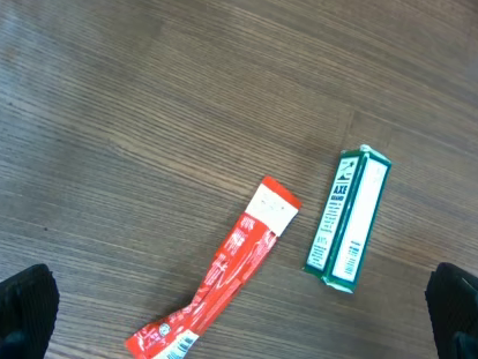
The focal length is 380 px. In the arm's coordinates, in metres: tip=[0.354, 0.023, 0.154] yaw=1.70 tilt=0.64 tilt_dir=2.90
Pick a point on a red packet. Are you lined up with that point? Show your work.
Red packet: pixel (165, 339)
Going straight down, the gripper lands at: (178, 233)
Error right in the picture ~ -0.008 m
Error up in the picture ~ -0.066 m
Picture right, in the arm's axes = (cos(yaw), sin(yaw)) = (cos(1.70), sin(1.70)) = (-0.129, 0.992)
Picture up, in the arm's axes = (-sin(yaw), cos(yaw)) = (-0.992, -0.129)
Move = error right * picture right + error up * picture up = -0.008 * (-0.129, 0.992) + (-0.066) * (-0.992, -0.129) = (0.067, 0.001) m
New position = tip + move = (0.354, 0.023) + (0.067, 0.001) = (0.421, 0.024) m
Distance to move = sqrt(0.067**2 + 0.001**2) = 0.067 m
Lined up (within 0.02 m)? 0.067 >= 0.02, so no
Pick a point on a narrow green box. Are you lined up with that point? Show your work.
Narrow green box: pixel (334, 261)
Going straight down, the gripper lands at: (178, 233)
Error right in the picture ~ 0.102 m
Error up in the picture ~ -0.017 m
Picture right, in the arm's axes = (cos(yaw), sin(yaw)) = (cos(1.70), sin(1.70)) = (-0.129, 0.992)
Picture up, in the arm's axes = (-sin(yaw), cos(yaw)) = (-0.992, -0.129)
Move = error right * picture right + error up * picture up = 0.102 * (-0.129, 0.992) + (-0.017) * (-0.992, -0.129) = (0.004, 0.103) m
New position = tip + move = (0.354, 0.023) + (0.004, 0.103) = (0.358, 0.126) m
Distance to move = sqrt(0.004**2 + 0.103**2) = 0.103 m
Lined up (within 0.02 m)? 0.103 >= 0.02, so no
